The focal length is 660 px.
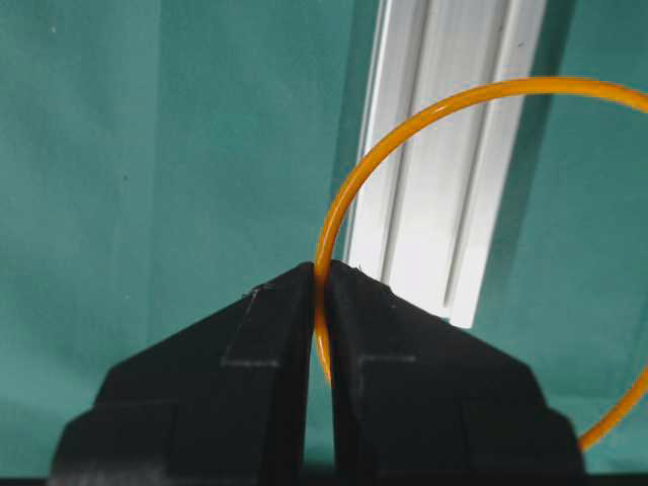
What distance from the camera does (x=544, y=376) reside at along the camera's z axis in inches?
14.38

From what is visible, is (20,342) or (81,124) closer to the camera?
(81,124)

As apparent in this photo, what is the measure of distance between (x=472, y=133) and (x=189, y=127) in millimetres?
125

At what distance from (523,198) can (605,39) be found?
0.257ft

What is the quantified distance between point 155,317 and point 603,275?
9.22 inches

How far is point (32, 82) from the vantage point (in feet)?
0.931

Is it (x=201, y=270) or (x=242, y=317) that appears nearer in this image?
(x=242, y=317)

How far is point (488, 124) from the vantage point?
0.269 metres

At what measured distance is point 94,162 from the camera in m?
0.305

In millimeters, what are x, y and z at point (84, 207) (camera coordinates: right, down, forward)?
(-113, -22, 316)

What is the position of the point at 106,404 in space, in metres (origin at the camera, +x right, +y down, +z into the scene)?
(-0.024, 0.017, 0.075)

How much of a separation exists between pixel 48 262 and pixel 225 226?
0.298ft

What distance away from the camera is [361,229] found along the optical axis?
29.4cm

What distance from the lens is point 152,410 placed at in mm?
73

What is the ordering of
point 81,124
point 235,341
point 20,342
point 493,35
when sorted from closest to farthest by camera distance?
point 235,341
point 493,35
point 81,124
point 20,342

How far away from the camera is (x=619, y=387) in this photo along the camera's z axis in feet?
1.200

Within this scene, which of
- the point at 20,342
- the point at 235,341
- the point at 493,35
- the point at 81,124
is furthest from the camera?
the point at 20,342

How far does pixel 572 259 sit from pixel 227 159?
18.0 centimetres

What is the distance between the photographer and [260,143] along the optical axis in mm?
303

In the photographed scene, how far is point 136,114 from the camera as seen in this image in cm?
29.5

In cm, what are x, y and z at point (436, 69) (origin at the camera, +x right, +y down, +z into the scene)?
(4.6, -7.2, 25.8)

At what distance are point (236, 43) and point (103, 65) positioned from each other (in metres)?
0.058

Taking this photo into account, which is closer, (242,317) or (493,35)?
(242,317)
